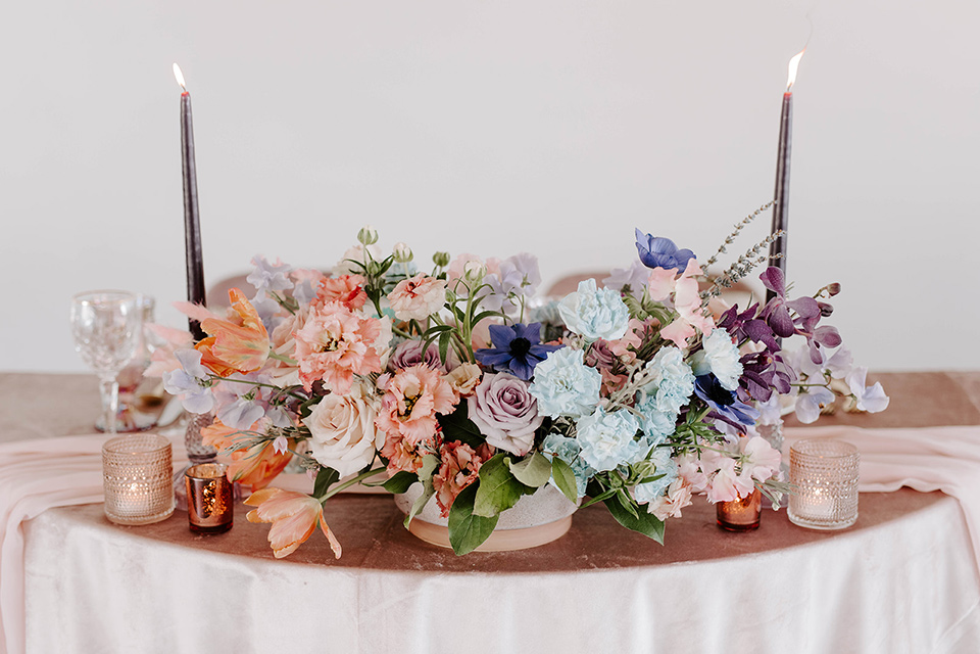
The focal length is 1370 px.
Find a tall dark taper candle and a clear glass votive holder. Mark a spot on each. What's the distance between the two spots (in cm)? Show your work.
Tall dark taper candle: pixel (190, 206), depth ≈ 129.9 cm
Clear glass votive holder: pixel (138, 478), depth ≈ 126.8 cm
Difference across the image ≈ 25.7 cm
Depth difference = 129.9 − 126.8 = 3.1 cm
Total distance = √(difference across the image² + depth difference²) = √(25.7² + 3.1²) = 25.9 cm
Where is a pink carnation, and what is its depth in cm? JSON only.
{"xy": [338, 347], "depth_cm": 109.8}
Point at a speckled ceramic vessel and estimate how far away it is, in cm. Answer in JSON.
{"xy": [509, 526], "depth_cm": 121.2}
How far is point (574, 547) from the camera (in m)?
1.235
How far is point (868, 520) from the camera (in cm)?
129.5
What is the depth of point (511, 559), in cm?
120.9
